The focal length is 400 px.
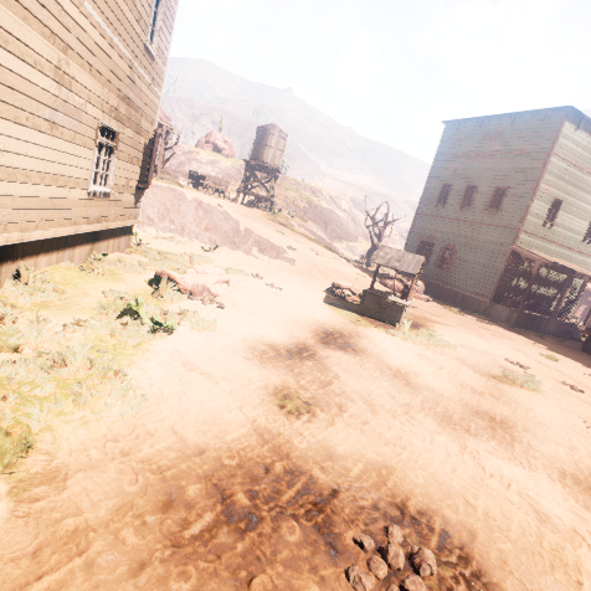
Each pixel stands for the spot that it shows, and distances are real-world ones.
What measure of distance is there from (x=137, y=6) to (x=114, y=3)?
4.41ft

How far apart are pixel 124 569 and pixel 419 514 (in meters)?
2.80

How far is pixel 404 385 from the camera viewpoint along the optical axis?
7639 millimetres

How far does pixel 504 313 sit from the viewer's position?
70.7 ft

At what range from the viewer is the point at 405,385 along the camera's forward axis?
767 cm

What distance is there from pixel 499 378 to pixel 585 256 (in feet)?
65.8

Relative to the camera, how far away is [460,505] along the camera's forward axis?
4.28 metres

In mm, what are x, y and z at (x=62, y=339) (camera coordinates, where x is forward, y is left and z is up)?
(5445, 3281, -627)

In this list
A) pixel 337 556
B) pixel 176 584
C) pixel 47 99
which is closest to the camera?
pixel 176 584

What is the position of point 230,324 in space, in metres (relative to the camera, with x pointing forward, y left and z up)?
(8.27, 1.39, -0.63)

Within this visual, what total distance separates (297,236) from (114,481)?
1056 inches

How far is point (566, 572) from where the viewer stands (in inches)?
146

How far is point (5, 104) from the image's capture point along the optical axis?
553 centimetres

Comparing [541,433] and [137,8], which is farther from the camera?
[137,8]

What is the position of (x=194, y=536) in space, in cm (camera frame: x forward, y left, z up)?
(292, 77, -184)

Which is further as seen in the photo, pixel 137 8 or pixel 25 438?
pixel 137 8

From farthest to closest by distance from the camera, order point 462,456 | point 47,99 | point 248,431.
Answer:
point 47,99, point 462,456, point 248,431

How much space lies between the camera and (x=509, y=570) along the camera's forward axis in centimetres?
353

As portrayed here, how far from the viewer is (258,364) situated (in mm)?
6624

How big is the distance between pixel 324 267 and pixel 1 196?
1611cm

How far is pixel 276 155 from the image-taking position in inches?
1269

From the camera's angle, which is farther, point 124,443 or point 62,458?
point 124,443

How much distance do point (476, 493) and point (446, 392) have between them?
132 inches
